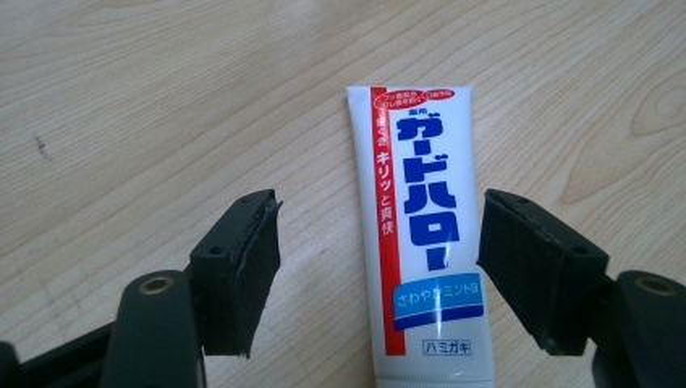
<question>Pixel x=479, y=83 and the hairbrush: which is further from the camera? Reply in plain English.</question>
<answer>This photo doesn't show any hairbrush.</answer>
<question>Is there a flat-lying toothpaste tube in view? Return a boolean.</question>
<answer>true</answer>
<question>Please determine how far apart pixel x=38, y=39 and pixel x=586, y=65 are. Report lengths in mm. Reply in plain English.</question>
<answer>The distance from pixel x=38, y=39 to pixel x=586, y=65 is 298 mm.</answer>
